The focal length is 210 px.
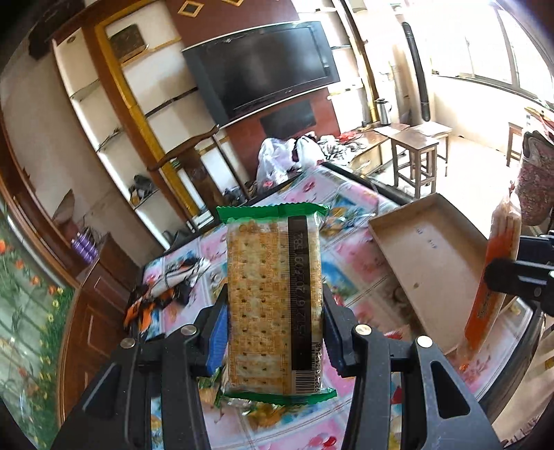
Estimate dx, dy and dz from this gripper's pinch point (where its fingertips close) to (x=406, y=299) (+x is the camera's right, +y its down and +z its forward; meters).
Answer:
(0.226, 0.081, 0.176)

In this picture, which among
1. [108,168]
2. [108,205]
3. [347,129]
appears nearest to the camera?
[108,168]

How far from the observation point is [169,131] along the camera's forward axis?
129.2 centimetres

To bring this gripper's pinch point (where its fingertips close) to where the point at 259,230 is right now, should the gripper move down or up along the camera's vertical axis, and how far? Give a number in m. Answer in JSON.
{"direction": "up", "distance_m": 0.036}

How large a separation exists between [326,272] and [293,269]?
340 millimetres

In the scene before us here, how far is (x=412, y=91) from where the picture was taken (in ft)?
6.15

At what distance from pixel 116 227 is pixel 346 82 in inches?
101.59

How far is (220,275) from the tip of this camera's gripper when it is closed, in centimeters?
42.3

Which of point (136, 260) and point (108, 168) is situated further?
point (136, 260)

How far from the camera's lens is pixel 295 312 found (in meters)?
0.09

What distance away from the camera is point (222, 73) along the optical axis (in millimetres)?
1153

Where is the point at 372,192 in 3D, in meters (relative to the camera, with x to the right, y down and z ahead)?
(0.259, -0.108, 0.527)

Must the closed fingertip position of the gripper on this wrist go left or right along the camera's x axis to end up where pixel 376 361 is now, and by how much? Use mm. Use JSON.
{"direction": "right", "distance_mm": 34}

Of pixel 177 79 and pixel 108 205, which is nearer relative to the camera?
pixel 177 79

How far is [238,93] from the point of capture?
1287 mm

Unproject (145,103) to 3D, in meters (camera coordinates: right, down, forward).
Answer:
(-0.926, -0.920, 1.091)

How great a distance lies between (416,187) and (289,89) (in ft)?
4.20

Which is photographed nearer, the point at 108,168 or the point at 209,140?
the point at 108,168

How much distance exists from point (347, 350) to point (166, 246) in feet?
5.69

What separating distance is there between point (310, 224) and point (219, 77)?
5.153 feet

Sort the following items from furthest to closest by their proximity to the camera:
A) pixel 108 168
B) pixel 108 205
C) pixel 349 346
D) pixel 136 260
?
pixel 136 260, pixel 108 205, pixel 108 168, pixel 349 346

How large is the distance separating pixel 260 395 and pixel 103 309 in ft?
5.13

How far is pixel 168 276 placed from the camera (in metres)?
0.51

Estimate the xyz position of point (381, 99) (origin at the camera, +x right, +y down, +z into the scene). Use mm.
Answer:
(1149, -1460, 1777)

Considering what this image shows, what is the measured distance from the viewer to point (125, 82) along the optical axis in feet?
3.00

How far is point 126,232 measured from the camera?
1473mm

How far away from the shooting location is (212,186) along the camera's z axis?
1161 mm
